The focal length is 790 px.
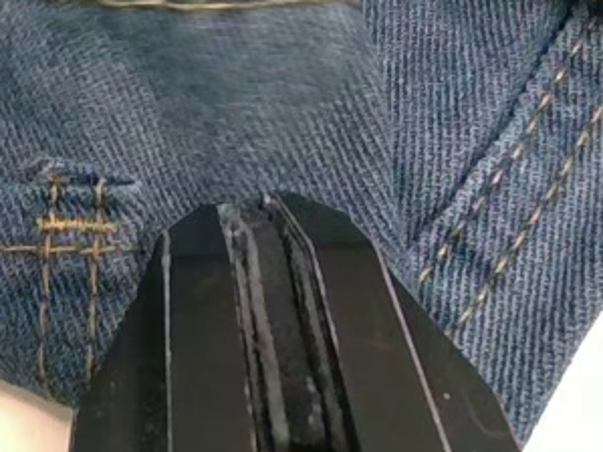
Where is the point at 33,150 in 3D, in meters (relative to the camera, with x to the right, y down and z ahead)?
(-0.034, -0.010, 0.097)

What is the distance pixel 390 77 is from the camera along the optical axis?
10.3cm

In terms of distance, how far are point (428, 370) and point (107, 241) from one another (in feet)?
0.156

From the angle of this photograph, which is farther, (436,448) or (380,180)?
(380,180)

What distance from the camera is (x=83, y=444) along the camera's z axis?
2.30 inches

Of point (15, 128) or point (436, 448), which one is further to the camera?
point (15, 128)

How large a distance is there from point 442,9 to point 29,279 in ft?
0.210

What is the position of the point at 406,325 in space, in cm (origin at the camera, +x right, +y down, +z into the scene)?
(0.9, 0.8, 6.8)

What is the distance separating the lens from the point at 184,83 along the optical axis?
0.317ft

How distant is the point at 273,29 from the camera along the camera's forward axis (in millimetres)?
96

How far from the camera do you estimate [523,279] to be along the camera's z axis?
10.3 centimetres

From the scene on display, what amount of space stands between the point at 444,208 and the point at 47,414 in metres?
0.056

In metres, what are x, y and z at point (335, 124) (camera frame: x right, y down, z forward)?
(0.004, -0.013, 0.099)

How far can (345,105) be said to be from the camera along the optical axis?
0.099 m

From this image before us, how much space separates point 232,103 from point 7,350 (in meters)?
0.041

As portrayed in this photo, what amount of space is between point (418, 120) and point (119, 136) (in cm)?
3.8

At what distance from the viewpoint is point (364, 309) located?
69 millimetres

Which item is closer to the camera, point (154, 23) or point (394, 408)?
point (394, 408)

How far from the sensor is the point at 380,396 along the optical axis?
0.205ft

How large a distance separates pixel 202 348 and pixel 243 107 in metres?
0.041

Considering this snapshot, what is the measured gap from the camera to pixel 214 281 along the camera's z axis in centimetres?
7.2
